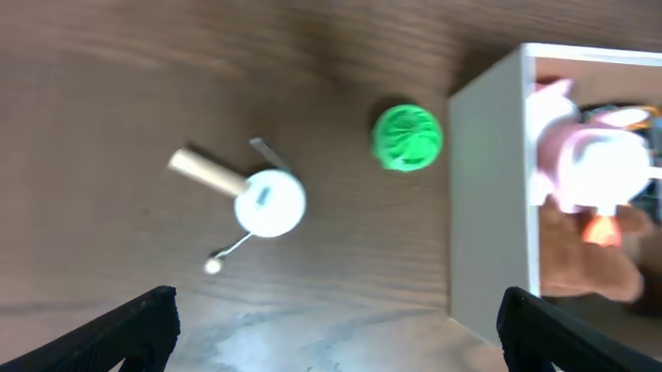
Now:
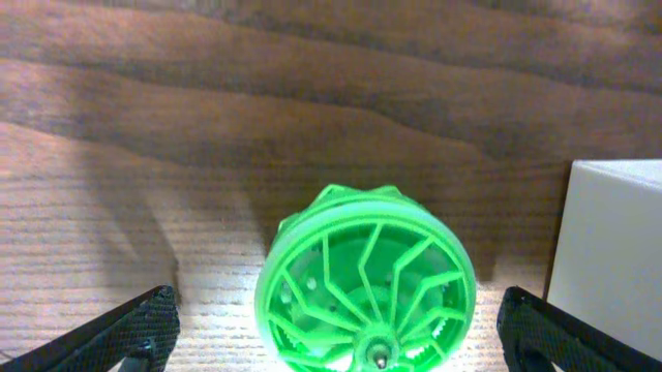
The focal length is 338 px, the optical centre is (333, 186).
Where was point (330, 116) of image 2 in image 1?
[385, 77]
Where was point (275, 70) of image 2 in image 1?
[370, 63]
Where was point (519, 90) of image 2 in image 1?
[441, 77]
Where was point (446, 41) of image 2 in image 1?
[419, 61]
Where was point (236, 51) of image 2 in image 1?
[360, 57]
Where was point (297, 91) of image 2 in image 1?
[376, 69]
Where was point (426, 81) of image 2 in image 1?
[414, 71]
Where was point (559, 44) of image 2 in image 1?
[451, 65]
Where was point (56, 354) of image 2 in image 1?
on the gripper
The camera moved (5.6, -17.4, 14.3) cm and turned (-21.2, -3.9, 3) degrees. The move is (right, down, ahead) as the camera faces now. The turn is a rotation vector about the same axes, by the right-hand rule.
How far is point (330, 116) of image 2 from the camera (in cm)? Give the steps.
Match in image 1: (385, 77)
Lens distortion: small
With the camera's turn undone = (385, 77) rotated by (21.2, 3.9, -3) degrees = (413, -96)
Shift in y = -96 - 116 = -212 px
Pixels from centre = -96 - 186 = -282 px
Depth = (focal length · move down - pixels from centre · move ahead) / shift = (338 · (-17.4) - (-282) · 14.3) / (-212) = (-5881.2 - (-4032.6)) / (-212) = -1848.6 / (-212) = 8.7 cm
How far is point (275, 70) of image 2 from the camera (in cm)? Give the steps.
Match in image 1: (370, 63)
Lens distortion: small
With the camera's turn undone = (370, 63) rotated by (21.2, 3.9, -3) degrees = (394, -116)
Shift in y = -116 - 70 = -186 px
Pixels from centre = -116 - 186 = -302 px
Depth = (focal length · move down - pixels from centre · move ahead) / shift = (338 · (-17.4) - (-302) · 14.3) / (-186) = (-5881.2 - (-4318.6)) / (-186) = -1562.6 / (-186) = 8.4 cm
